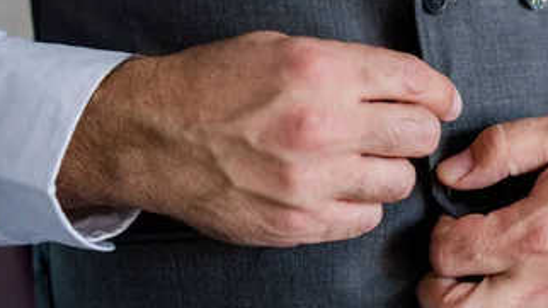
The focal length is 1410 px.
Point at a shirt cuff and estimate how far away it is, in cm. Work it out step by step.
Pixel: (24, 140)
Edges: (19, 39), (28, 242)
Span in the image = sqrt((28 - 19)^2 + (242 - 39)^2) = 203 px
True span ≈ 8.8 cm
Distance = focal length * true span / span in the image = 1410 * 8.8 / 203 = 61.1 cm
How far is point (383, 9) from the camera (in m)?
0.66
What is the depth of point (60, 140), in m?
0.60
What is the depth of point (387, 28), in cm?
66.4
